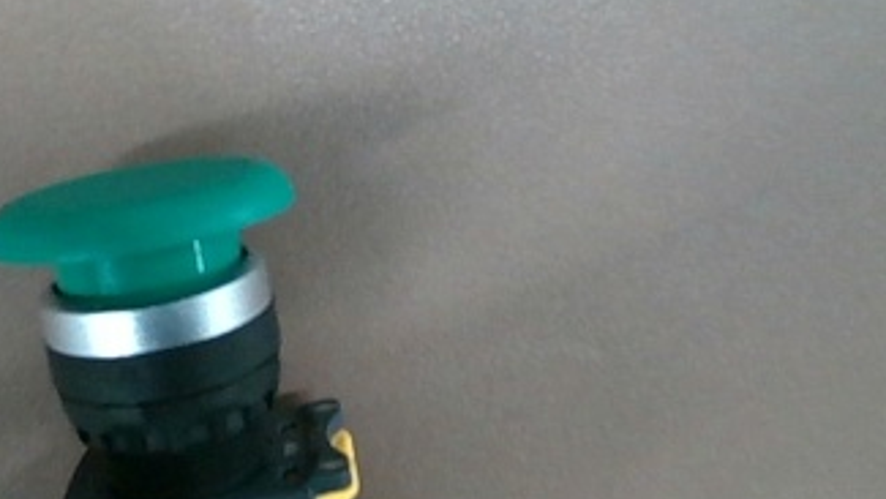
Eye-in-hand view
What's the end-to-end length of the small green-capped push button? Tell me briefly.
From one end to the other, the small green-capped push button is roughly 1.4 inches.
